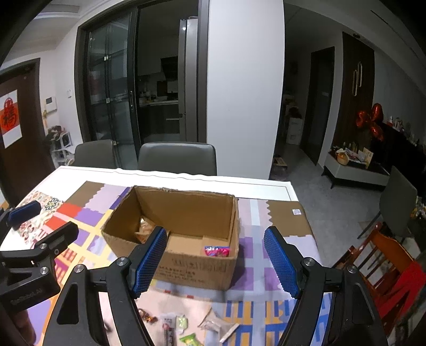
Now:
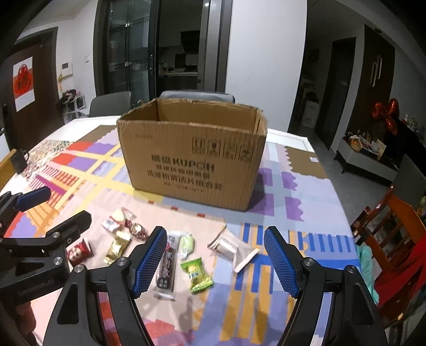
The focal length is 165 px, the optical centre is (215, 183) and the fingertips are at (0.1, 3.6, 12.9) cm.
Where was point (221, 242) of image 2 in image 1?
[207, 323]
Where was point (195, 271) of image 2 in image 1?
[191, 343]
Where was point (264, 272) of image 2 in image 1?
[244, 339]
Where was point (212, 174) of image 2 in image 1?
[194, 276]
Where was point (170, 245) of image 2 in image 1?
[169, 326]
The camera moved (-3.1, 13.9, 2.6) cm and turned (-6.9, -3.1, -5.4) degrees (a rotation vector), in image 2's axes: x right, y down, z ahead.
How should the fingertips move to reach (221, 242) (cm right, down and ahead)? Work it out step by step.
Match in image 1: (207, 323)
Lens distortion: too large to triangulate
Estimated depth ≈ 21.4 cm
Right of the camera ≈ 0.8 cm
Down from the camera ≈ 8.0 cm
From the fingertips = (right, down, depth) - fingertips = (0.8, 8.0, 21.4) - (0.1, 3.6, 12.9) = (0.7, 4.4, 8.5) cm
Is that point where the fingertips would close? no
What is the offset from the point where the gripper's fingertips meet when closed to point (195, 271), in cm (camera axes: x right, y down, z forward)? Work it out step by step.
Match in image 1: (191, 343)
Lens distortion: too large to triangulate
Estimated depth ≈ 19.2 cm
Right of the camera ≈ -2.6 cm
Down from the camera ≈ 11.6 cm
From the fingertips = (right, down, depth) - fingertips = (-2.6, 11.6, 19.2) - (0.1, 3.6, 12.9) = (-2.7, 8.0, 6.3) cm
Is that point where the fingertips would close? no
